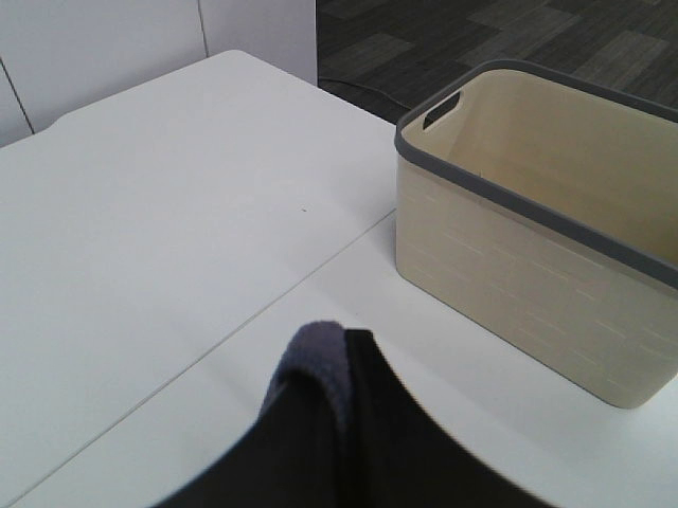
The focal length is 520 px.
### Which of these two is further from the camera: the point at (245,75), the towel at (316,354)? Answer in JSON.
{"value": "point at (245,75)"}

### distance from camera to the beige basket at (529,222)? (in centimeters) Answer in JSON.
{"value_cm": 47.7}

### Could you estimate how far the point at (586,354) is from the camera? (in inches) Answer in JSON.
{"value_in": 20.7}

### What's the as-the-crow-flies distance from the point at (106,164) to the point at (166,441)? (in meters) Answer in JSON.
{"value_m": 0.501}

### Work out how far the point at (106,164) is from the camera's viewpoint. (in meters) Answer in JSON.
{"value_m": 0.852}

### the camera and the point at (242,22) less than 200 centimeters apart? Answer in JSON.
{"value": true}

